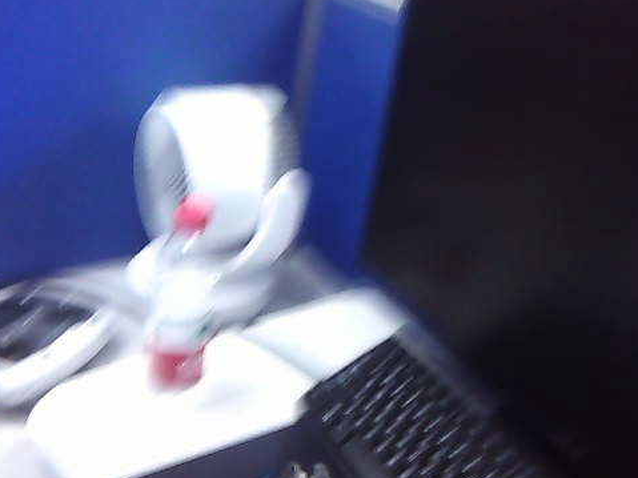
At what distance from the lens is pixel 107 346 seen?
2.608 feet

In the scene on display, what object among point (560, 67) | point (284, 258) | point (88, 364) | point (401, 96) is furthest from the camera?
point (284, 258)

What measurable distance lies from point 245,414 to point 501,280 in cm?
31.5

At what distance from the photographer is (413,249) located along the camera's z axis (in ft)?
2.051

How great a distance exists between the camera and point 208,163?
2.443 ft

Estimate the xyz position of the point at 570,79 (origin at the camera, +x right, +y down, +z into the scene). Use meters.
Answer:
(0.182, -0.116, 0.428)

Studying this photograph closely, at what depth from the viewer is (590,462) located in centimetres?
49.7

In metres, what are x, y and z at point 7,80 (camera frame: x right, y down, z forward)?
(-0.363, -0.185, 0.739)

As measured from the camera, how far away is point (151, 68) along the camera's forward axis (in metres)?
0.815

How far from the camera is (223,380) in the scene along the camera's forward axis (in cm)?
70.2

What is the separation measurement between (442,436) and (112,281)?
53.8 centimetres

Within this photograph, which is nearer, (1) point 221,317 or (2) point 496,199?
(2) point 496,199

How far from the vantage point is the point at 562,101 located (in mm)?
438

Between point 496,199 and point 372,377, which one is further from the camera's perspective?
point 372,377

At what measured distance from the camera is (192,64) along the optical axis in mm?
844

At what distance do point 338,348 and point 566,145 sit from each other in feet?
1.396

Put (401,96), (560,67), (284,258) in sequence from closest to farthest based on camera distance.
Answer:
(560,67)
(401,96)
(284,258)

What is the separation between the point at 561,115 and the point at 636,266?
123mm

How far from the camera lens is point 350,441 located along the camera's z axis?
627 millimetres

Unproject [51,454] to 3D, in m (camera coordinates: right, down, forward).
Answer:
(-0.249, 0.202, 0.589)

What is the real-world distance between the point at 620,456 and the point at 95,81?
28.11 inches

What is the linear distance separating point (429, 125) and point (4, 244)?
602 mm

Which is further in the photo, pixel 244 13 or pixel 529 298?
pixel 244 13
